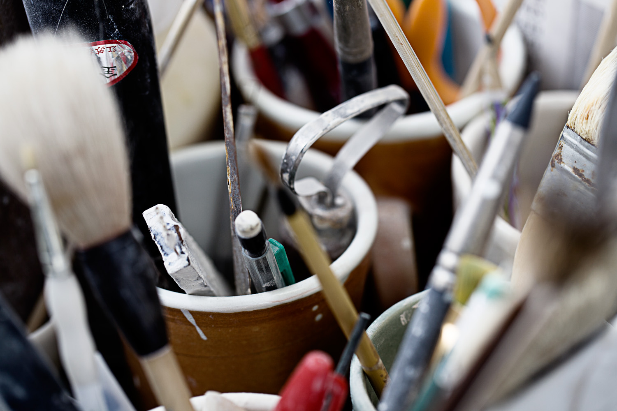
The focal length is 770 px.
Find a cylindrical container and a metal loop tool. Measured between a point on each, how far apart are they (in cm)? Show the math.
Cylindrical container: pixel (260, 317), depth ≈ 29.5 cm
Metal loop tool: pixel (350, 146), depth ≈ 32.3 cm
Difference in the image plane ≈ 7.6 cm
Depth difference = 32.3 − 29.5 = 2.8 cm
Distance = √(difference in the image plane² + depth difference²) = √(7.6² + 2.8²) = 8.1 cm
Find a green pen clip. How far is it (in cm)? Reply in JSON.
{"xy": [282, 262], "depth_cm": 29.6}
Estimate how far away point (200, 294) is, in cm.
29.7
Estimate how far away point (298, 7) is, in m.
0.435
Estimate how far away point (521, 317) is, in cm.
20.7
